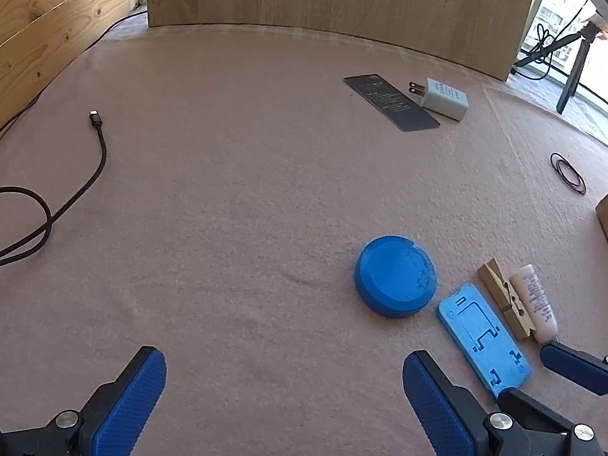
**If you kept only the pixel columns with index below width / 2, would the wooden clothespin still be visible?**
no

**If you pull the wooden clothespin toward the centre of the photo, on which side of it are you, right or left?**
left

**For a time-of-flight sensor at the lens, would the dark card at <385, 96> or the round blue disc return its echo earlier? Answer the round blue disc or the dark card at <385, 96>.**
the round blue disc

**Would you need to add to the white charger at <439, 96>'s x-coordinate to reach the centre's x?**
no

